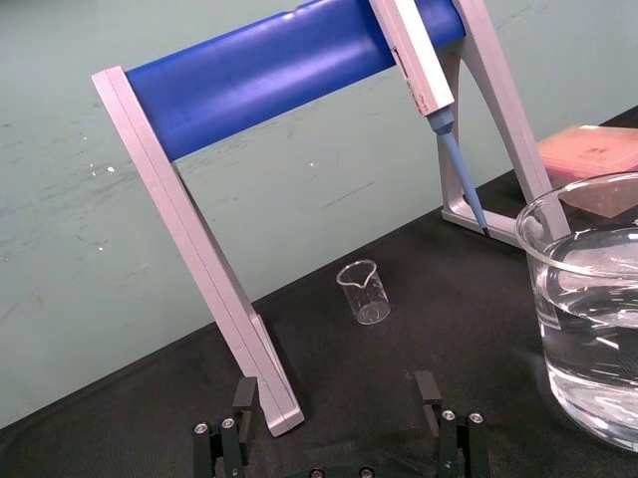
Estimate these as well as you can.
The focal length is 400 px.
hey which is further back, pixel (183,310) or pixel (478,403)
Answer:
pixel (183,310)
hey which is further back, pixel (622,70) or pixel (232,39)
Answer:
pixel (622,70)
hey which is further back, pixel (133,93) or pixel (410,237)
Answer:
pixel (410,237)
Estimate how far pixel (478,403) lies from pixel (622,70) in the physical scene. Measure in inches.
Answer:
roughly 35.8 inches
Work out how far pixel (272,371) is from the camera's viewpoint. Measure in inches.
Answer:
roughly 11.3 inches
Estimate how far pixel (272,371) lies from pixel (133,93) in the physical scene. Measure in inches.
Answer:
roughly 8.2 inches
